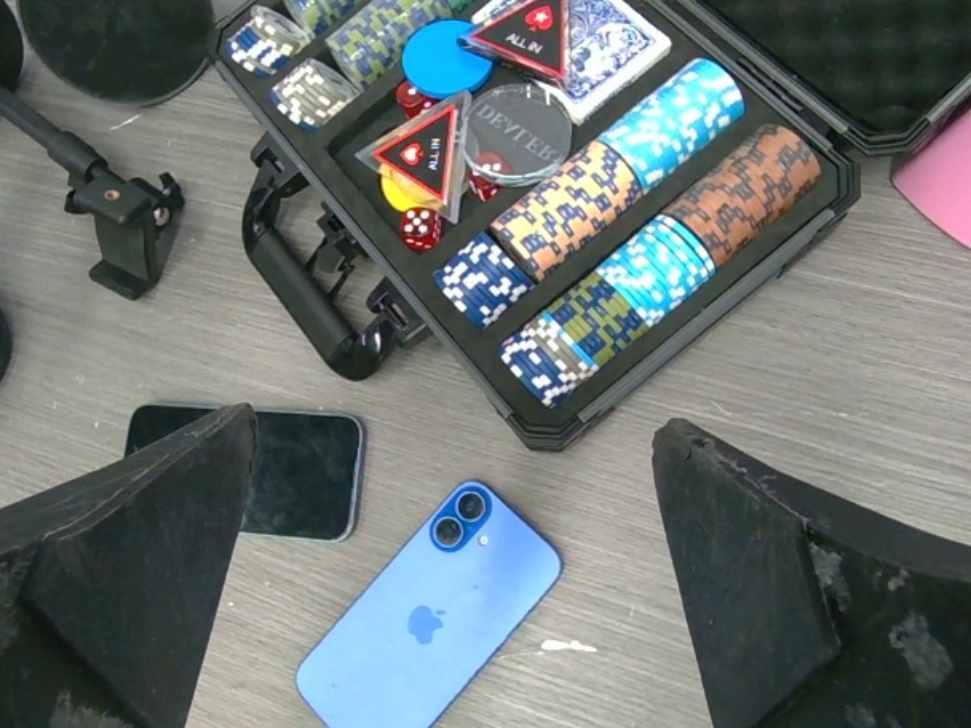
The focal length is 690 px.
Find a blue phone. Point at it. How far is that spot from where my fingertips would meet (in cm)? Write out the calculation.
Where the fingertips would meet: pixel (449, 426), depth ≈ 14.9 cm
Blue phone: pixel (467, 578), depth ≈ 36.2 cm
Forward = object depth − fingertip depth = 36.2 − 14.9 = 21.3 cm
Right of the fingertips ≈ 0.5 cm
Down from the fingertips ≈ 10.4 cm
Total distance = √(forward² + right² + down²) = √(21.3² + 0.5² + 10.4²) = 23.7 cm
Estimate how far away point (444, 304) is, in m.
0.351
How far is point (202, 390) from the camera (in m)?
0.423
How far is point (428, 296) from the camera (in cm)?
35.1
